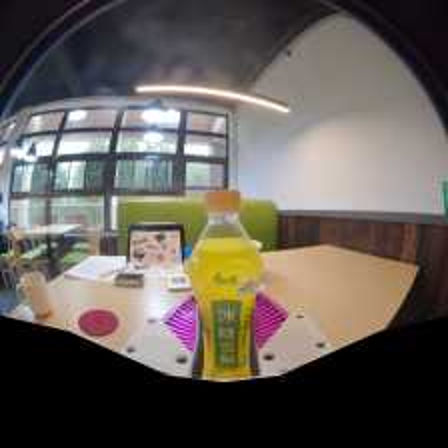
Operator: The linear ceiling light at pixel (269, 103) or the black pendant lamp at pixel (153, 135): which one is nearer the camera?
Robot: The linear ceiling light
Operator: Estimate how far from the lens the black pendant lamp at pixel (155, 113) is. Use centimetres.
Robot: 159.6 centimeters
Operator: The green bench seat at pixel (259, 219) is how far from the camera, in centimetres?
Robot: 148.0 centimeters
